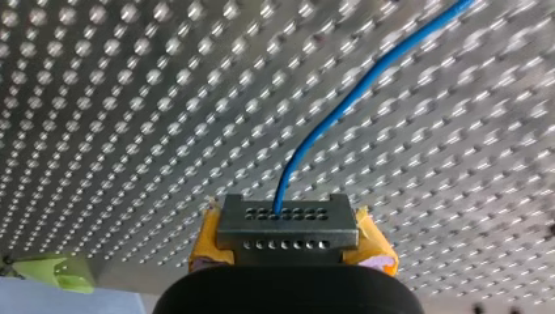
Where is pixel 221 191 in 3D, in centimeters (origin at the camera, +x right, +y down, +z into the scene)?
(-4.5, 1.8, 30.6)

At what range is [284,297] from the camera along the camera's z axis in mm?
77

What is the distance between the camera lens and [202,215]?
13.05 inches

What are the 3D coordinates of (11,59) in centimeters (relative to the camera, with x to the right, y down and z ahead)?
(-17.5, -7.1, 25.7)

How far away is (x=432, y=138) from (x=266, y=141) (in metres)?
0.10

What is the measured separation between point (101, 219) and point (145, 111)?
5.95 inches

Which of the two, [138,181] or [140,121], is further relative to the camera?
[138,181]

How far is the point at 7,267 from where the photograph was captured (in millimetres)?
475

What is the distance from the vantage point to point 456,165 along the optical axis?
0.810ft

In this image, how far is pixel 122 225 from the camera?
36.6cm

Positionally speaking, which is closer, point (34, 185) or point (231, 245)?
point (231, 245)

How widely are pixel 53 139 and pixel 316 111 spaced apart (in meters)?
0.20

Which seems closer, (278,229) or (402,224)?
(278,229)

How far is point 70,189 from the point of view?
0.34 m

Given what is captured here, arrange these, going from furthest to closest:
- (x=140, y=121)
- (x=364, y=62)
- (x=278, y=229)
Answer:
1. (x=140, y=121)
2. (x=364, y=62)
3. (x=278, y=229)

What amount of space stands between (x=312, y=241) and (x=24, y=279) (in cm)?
50.2

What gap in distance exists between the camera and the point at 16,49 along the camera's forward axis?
0.25 m

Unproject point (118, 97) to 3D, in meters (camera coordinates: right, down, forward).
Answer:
(-0.106, -0.047, 0.262)

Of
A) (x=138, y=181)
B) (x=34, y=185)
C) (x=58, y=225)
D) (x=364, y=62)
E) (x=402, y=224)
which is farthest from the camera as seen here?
(x=58, y=225)

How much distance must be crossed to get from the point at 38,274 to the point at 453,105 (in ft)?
1.50

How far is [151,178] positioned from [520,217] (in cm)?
26.9

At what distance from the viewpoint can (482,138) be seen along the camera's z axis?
23.0cm

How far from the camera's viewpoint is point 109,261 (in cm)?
41.8
